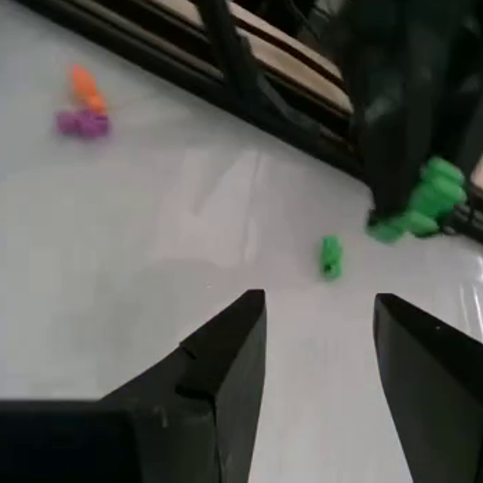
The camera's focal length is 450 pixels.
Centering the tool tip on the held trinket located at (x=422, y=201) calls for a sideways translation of 3.3 centimeters to the right.
